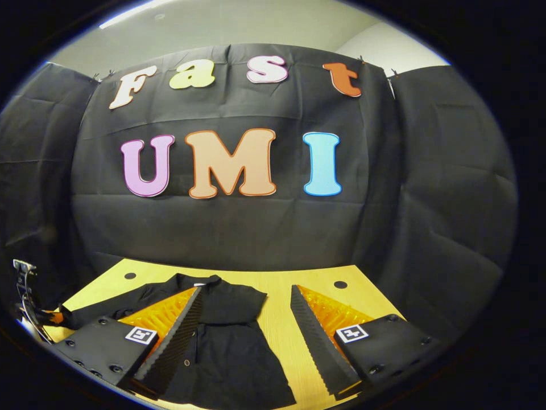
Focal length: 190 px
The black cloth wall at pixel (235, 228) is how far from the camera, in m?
From where the picture was taken, the black cloth wall at pixel (235, 228) is about 0.71 m away.
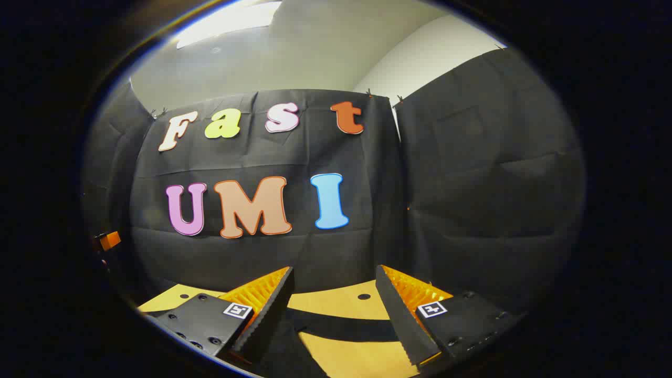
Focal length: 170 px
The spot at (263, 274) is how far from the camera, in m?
From where the picture was taken, the spot at (263, 274) is about 0.74 m away.
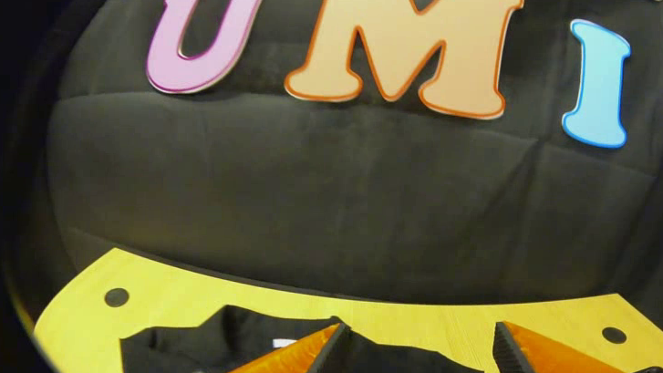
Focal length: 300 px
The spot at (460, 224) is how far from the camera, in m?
From where the picture was taken, the spot at (460, 224) is about 0.42 m away.
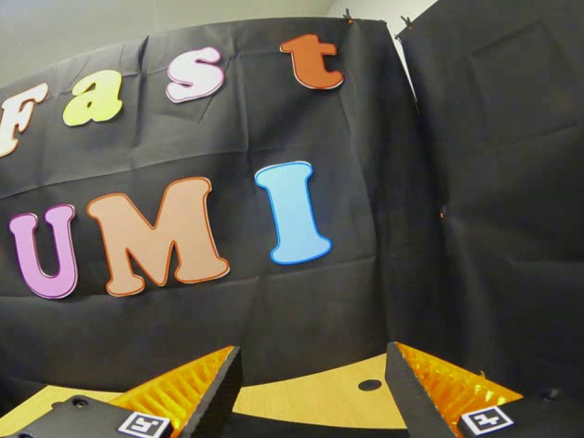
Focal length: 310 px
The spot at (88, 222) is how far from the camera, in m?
From where the picture was taken, the spot at (88, 222) is about 0.75 m away.
